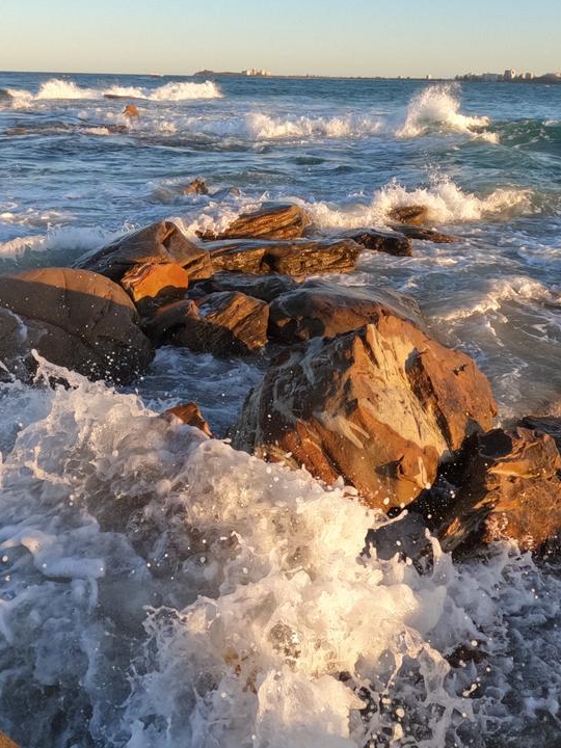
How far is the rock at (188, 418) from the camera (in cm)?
423.0
